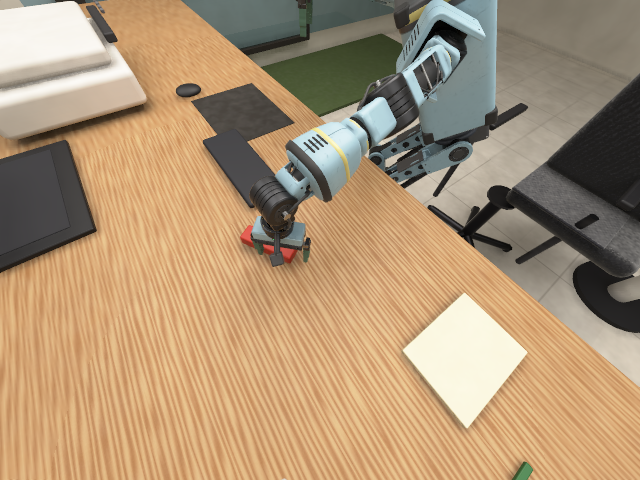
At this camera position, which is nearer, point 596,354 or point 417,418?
point 417,418

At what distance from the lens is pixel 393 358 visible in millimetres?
556

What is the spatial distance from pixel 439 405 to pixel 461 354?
0.399ft

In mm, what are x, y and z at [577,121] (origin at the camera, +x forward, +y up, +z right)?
(2437, 1208, 2624)

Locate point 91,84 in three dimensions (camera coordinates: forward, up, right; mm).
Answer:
(860, 559, -822)

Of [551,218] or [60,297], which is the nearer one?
[60,297]

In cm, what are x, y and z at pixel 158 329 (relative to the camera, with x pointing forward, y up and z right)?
(56.8, -21.3, -38.4)

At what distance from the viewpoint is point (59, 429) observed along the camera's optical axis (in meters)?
0.467

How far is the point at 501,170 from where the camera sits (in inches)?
79.00

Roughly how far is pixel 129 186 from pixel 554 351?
4.259ft

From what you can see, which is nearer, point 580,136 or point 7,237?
point 7,237

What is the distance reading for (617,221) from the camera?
107.1cm

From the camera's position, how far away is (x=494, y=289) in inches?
25.82

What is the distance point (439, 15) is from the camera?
0.553 metres

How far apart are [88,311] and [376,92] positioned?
0.819 m

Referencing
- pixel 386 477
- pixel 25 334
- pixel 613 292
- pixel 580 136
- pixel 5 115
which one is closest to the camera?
pixel 386 477

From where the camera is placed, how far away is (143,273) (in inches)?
25.16

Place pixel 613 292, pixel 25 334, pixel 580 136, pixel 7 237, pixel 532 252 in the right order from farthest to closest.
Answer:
pixel 613 292 > pixel 532 252 > pixel 580 136 > pixel 7 237 > pixel 25 334

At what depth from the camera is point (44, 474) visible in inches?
17.09

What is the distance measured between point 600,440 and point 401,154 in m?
1.949

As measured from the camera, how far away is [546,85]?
9.201 feet

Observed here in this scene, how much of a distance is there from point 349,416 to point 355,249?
399 millimetres

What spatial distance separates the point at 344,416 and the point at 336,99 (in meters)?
2.621
